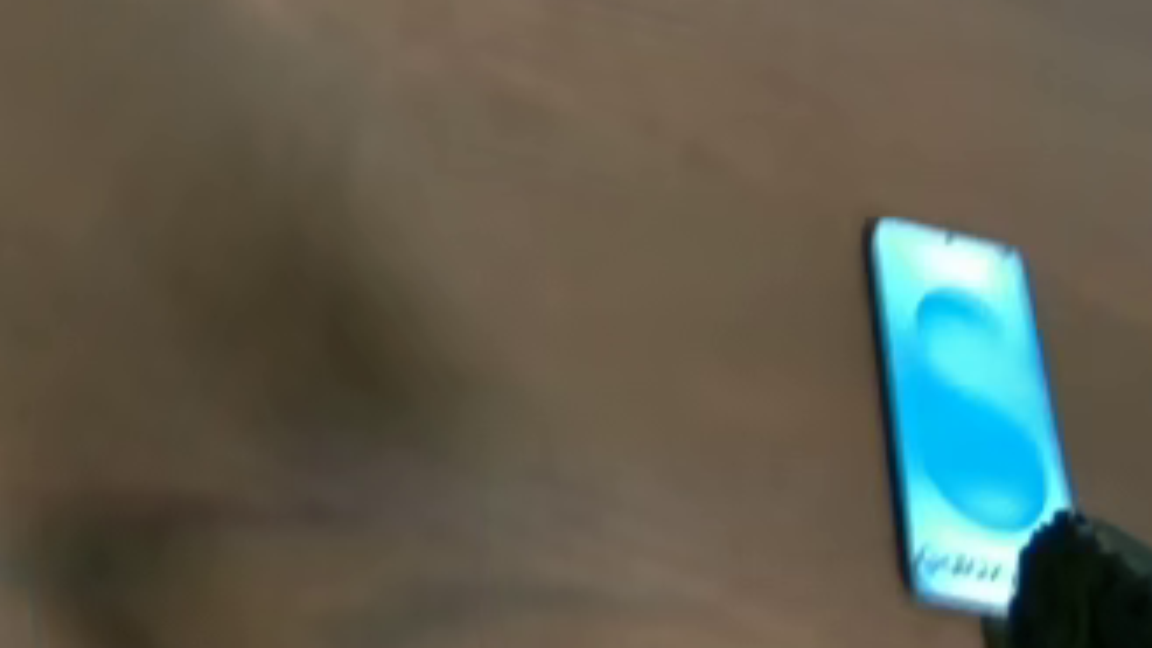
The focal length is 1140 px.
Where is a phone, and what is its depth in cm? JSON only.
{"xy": [978, 467], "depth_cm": 43.4}
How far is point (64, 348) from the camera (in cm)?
35.5
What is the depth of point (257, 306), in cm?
38.2
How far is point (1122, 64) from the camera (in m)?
0.609
